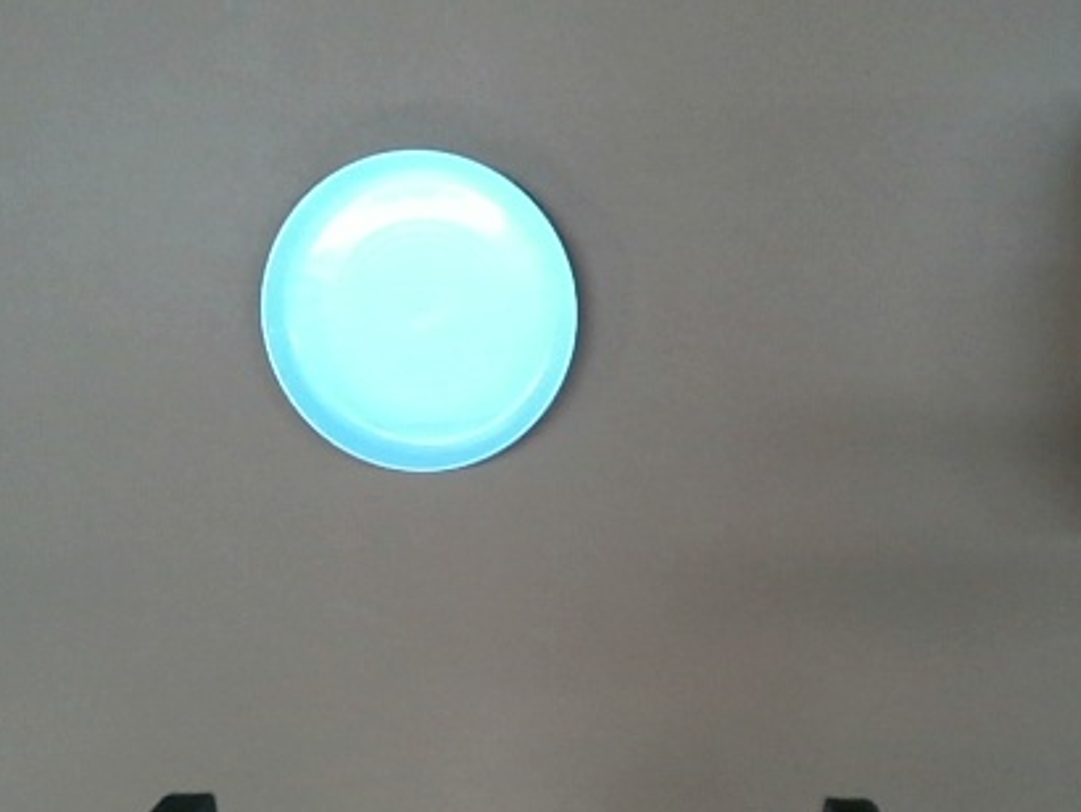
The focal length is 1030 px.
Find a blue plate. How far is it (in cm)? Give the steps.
Location: (420, 286)
Opposite edges: (419, 151), (419, 470)
Size in the image = 470 - 151 = 319 px
True size ~ 18.7 cm
Depth = focal length * true size / size in the image = 1030 * 18.7 / 319 = 60.4 cm
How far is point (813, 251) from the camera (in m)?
0.599
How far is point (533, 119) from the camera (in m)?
0.592
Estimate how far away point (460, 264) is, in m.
0.603
